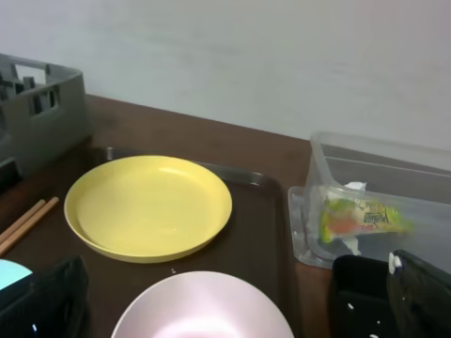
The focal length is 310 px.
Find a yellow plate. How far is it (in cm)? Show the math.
Location: (149, 202)
Opposite edges: (65, 209), (231, 209)
Size in the image = 231 - 65 = 166 px
Physical size: about 18.0 cm
Depth = focal length * physical size / size in the image = 310 * 18.0 / 166 = 33.6 cm
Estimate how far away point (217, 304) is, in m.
0.234
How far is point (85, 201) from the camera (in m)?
0.348
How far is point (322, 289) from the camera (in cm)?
30.1
